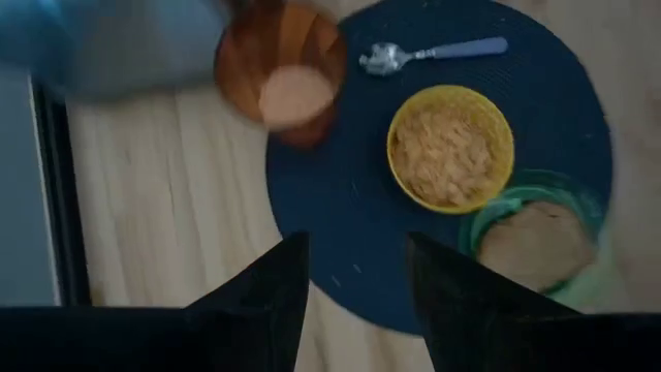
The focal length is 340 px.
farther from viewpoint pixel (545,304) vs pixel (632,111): Pixel (632,111).
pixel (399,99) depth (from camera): 0.373 m.
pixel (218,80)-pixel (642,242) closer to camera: Pixel (218,80).
